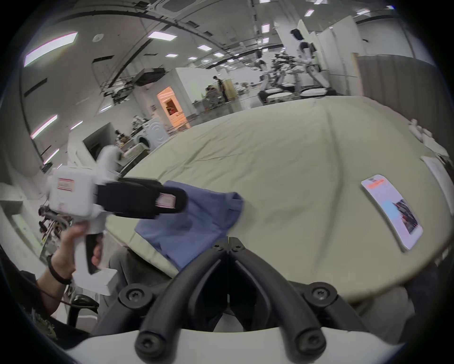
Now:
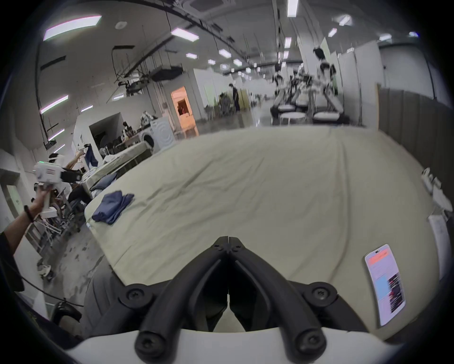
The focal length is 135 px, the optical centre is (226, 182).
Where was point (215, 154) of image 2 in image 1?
[210, 136]
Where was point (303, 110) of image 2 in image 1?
[290, 90]
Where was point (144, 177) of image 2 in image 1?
[147, 169]
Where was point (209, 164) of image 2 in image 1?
[206, 143]
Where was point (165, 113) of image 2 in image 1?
[155, 114]
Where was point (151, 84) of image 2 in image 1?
[137, 89]
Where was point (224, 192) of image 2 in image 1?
[223, 159]
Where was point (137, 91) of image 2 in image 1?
[123, 98]
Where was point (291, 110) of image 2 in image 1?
[279, 92]
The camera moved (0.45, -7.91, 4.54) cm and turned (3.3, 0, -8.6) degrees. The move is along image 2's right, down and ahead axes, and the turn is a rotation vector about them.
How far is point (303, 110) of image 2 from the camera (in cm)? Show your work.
In image 1: (290, 90)
Lens distortion: too large to triangulate
Depth ≈ 372.8 cm
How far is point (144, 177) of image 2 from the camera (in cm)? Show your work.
In image 1: (147, 169)
Lens distortion: too large to triangulate
Depth ≈ 66.8 cm
